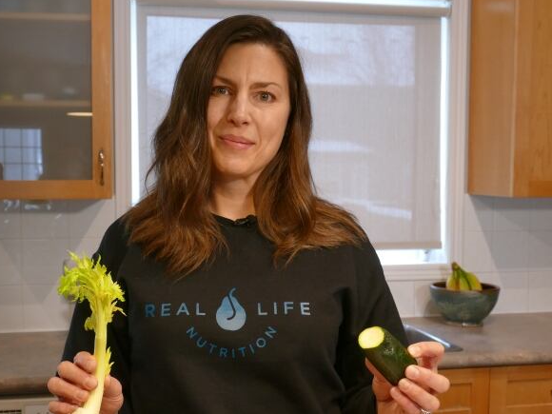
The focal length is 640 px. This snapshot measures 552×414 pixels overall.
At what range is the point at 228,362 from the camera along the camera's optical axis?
3.98ft

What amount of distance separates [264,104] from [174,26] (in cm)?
126

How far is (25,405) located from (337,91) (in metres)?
1.62

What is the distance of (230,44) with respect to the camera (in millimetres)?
1325

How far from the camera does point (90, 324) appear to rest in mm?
1026

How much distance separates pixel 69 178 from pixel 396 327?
1.28m

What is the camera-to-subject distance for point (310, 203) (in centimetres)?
139

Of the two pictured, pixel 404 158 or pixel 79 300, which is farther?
pixel 404 158

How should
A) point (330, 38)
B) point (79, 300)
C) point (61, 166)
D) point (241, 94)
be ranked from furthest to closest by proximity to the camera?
1. point (330, 38)
2. point (61, 166)
3. point (241, 94)
4. point (79, 300)

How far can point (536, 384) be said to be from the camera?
84.8 inches

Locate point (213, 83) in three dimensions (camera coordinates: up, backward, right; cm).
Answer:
(26, -132, -13)

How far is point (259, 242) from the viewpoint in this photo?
1337 millimetres

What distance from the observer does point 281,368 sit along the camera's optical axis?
4.02 ft

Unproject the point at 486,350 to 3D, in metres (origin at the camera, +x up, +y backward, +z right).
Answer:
(-0.47, -2.14, 0.69)

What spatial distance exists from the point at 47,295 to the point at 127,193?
487 mm

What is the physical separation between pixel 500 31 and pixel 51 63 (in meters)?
1.65

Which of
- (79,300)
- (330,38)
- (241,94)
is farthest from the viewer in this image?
(330,38)

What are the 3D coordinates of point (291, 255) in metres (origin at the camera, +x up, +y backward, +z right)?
(-0.10, -1.31, 0.03)

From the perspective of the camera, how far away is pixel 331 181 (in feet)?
8.57

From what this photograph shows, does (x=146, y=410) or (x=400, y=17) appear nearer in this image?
(x=146, y=410)

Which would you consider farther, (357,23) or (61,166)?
(357,23)

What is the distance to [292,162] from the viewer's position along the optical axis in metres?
1.41

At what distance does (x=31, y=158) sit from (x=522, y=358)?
5.66 ft
